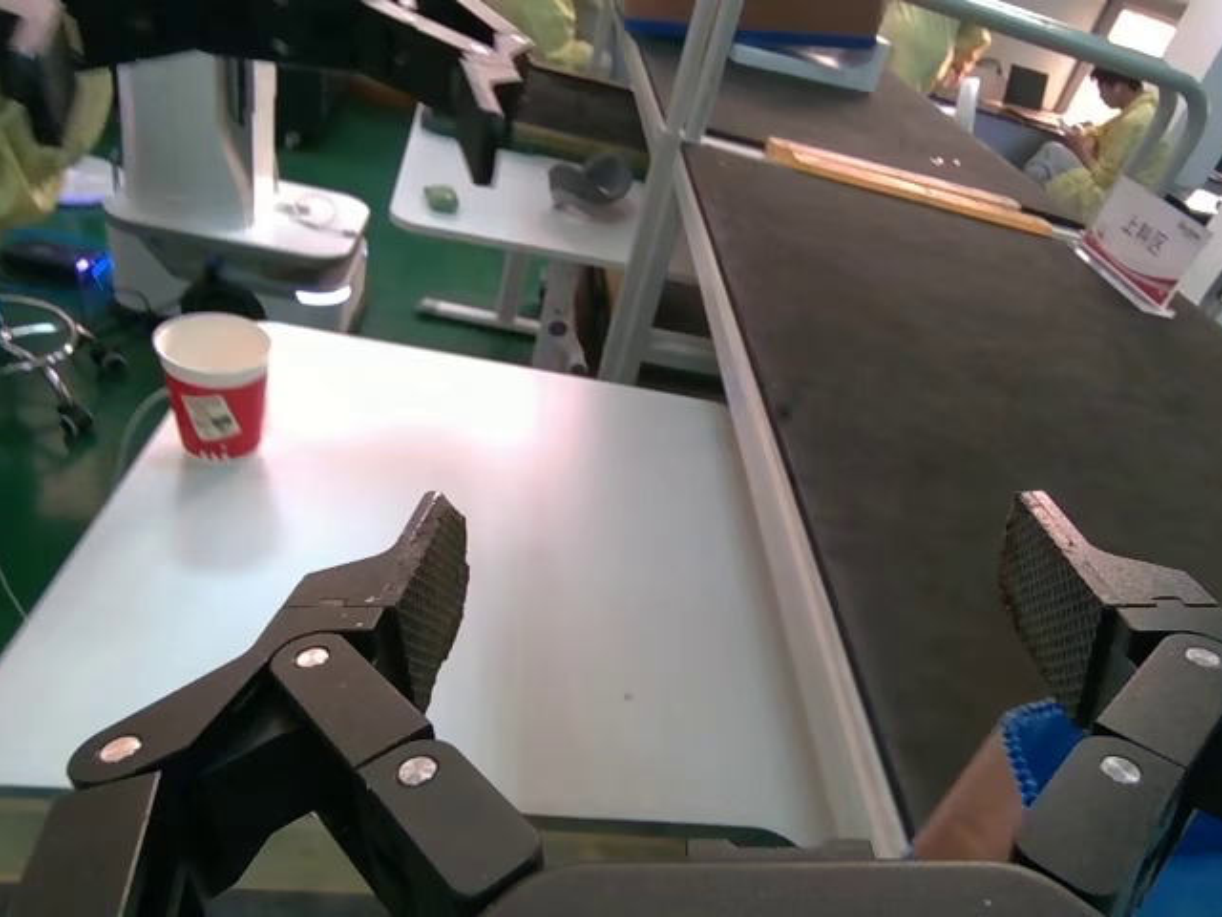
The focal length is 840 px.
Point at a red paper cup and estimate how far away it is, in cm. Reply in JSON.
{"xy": [218, 381], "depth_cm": 62.8}
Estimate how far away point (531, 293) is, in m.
2.35
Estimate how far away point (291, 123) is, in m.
2.79
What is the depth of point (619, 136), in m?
1.46
